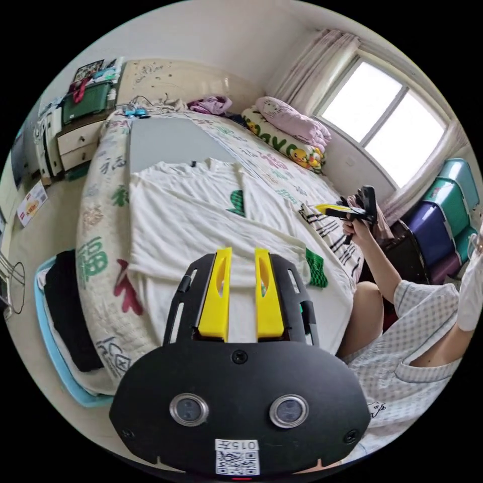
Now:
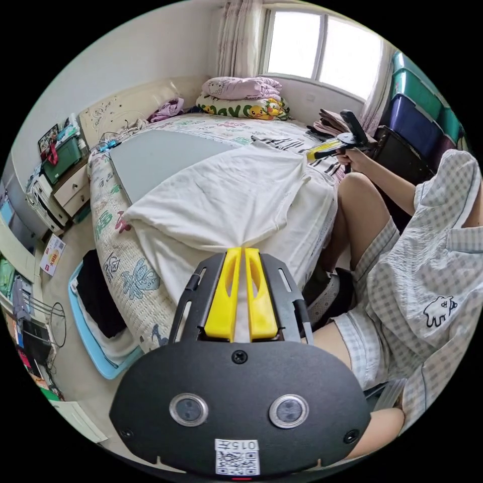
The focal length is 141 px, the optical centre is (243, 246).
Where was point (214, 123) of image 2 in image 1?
[256, 149]
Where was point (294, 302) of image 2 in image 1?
on the gripper
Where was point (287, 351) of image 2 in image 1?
on the gripper
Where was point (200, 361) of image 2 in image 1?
on the gripper
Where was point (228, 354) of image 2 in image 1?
on the gripper
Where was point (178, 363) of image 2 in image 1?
on the gripper
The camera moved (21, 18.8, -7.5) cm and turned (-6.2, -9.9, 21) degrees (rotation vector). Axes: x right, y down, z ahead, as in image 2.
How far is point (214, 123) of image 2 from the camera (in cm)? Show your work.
Match in image 1: (256, 149)
Lens distortion: too large to triangulate
Depth ≈ 86.8 cm
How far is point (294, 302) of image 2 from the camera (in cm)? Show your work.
Match in image 1: it moves with the camera, so can't triangulate
Depth ≈ 7.5 cm
